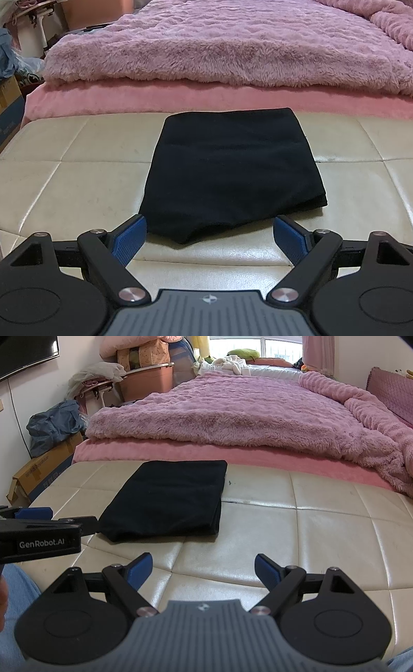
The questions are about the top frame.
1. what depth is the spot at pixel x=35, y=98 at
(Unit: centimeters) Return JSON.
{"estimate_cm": 59.6}
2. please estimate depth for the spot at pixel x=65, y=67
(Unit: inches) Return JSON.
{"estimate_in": 22.0}
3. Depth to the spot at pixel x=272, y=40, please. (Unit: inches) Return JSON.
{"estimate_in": 21.0}
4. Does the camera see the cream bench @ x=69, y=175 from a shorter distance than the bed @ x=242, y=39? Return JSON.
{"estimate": true}
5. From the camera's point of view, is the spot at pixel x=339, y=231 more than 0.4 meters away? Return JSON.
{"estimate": false}
